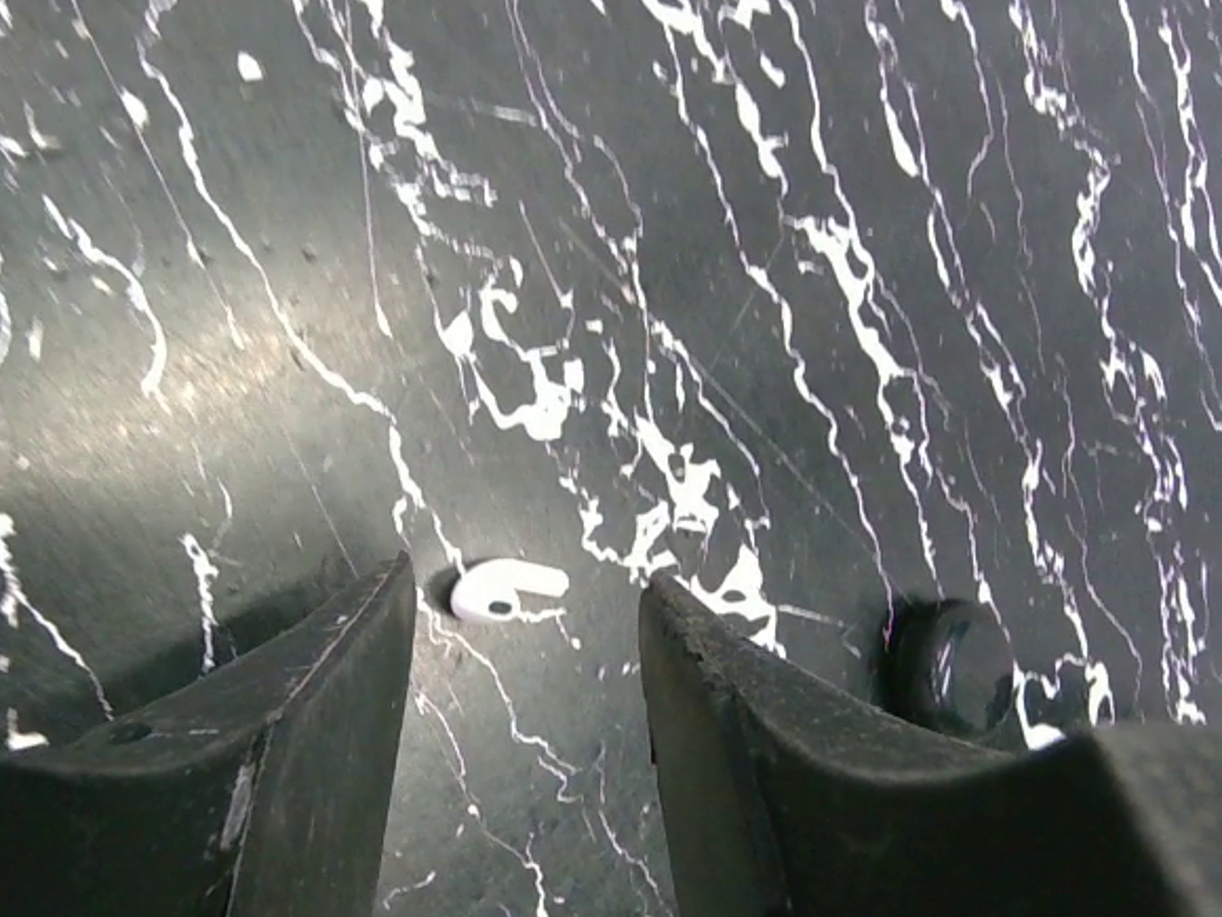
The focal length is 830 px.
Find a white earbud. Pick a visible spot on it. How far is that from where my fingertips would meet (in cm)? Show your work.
Where the fingertips would meet: pixel (522, 583), depth ~ 14.9 cm
White earbud: pixel (485, 597), depth ~ 19.8 cm
Ahead = object depth - fingertip depth = 19.8 - 14.9 = 4.9 cm
Right of the fingertips ~ -0.9 cm
Down from the fingertips ~ 1.0 cm
Total distance = sqrt(ahead**2 + right**2 + down**2) = sqrt(4.9**2 + (-0.9)**2 + 1.0**2) = 5.1 cm
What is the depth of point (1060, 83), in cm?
35.1
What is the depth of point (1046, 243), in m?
0.34
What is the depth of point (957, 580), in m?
0.30
